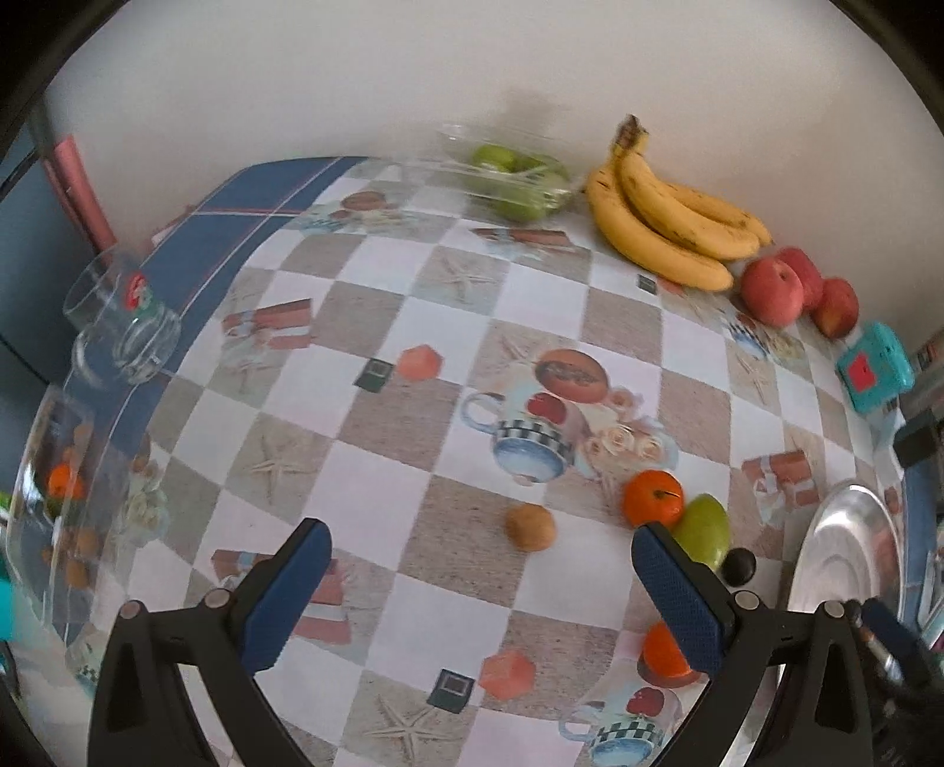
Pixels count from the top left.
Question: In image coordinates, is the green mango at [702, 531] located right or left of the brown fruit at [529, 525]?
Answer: Right.

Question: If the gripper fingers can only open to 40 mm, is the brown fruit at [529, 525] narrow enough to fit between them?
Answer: Yes.

